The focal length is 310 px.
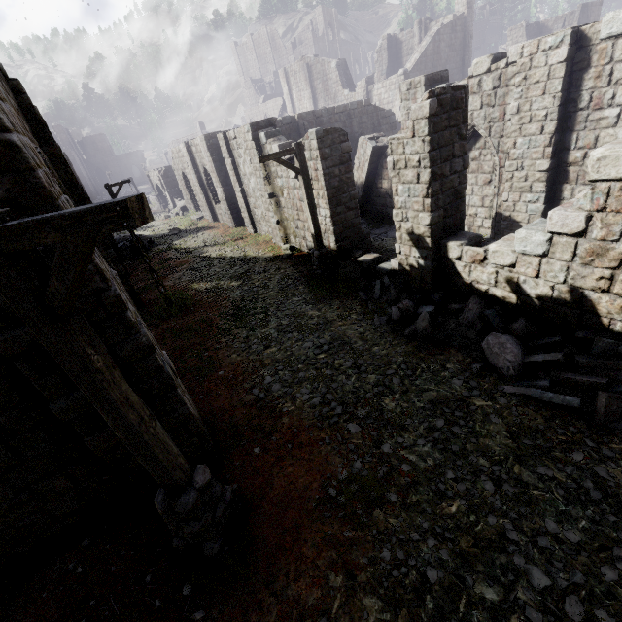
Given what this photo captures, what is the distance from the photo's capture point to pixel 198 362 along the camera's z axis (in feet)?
28.9

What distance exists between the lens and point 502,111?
1005 cm

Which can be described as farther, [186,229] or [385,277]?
[186,229]

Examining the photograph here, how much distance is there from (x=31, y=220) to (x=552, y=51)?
471 inches

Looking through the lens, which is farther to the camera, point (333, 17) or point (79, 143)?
point (79, 143)

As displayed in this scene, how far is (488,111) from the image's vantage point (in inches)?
410

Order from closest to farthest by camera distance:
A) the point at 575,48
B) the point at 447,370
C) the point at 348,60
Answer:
the point at 447,370 < the point at 575,48 < the point at 348,60

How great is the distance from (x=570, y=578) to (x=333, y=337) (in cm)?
602

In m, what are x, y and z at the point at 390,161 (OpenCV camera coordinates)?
(2.01, -3.79, 7.90)

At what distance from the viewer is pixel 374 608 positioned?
3.62m

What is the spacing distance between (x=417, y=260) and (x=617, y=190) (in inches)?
168

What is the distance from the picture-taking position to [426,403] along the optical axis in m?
6.03

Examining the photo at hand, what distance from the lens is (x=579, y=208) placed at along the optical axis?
5.28 m

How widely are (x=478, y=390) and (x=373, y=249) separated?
358 inches

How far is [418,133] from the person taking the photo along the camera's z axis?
6.91 m

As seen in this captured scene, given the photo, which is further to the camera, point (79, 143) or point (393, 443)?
point (79, 143)

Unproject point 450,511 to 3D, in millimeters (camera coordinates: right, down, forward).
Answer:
(1950, 2806, 4348)

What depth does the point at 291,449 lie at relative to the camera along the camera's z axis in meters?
5.71

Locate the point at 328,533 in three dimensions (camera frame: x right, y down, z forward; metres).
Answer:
(0.24, 3.08, 4.32)

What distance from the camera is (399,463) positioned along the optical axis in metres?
5.11

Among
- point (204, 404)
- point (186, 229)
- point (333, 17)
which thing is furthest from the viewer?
point (333, 17)

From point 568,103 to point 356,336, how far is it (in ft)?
28.7

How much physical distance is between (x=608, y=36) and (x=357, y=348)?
9625mm
